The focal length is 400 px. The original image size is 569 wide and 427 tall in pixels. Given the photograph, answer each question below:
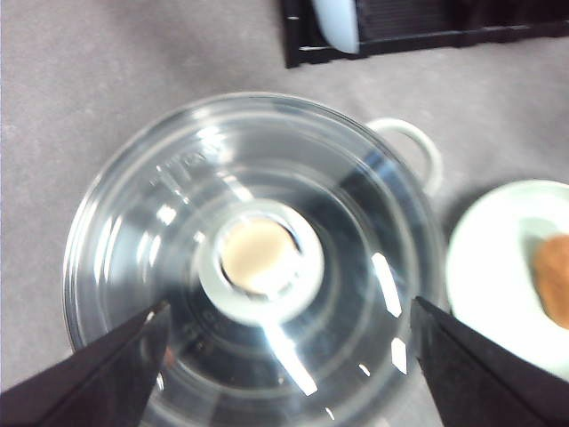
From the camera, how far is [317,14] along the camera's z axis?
357mm

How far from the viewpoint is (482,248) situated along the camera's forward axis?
1.364 ft

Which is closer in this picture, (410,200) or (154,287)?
(410,200)

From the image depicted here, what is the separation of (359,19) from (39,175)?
374mm

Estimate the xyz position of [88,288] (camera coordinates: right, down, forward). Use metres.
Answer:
(-0.133, 0.049, 0.260)

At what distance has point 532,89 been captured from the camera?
17.93 inches

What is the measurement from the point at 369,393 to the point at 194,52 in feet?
1.25

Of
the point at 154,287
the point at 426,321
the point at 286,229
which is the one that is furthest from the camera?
the point at 154,287

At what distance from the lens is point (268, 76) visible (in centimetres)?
44.3

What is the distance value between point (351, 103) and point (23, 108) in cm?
34.6

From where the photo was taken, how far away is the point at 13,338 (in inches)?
14.91

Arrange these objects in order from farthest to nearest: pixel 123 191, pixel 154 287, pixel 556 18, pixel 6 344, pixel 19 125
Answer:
pixel 556 18, pixel 19 125, pixel 6 344, pixel 154 287, pixel 123 191

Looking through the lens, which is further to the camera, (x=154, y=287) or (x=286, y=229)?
(x=154, y=287)

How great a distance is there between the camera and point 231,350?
1.122 ft

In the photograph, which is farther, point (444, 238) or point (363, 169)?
point (444, 238)

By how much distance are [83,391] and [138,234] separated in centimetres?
23.3

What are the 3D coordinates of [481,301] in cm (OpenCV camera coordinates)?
(18.5, 8.8, 40.5)

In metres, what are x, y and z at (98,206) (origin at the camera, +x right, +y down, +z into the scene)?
(-0.129, -0.004, 0.265)

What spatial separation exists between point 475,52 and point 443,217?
19.8 centimetres

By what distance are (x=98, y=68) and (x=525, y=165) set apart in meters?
0.47

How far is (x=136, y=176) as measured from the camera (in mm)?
277

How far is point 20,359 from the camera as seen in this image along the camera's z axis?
14.77 inches

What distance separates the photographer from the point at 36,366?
37.5 centimetres
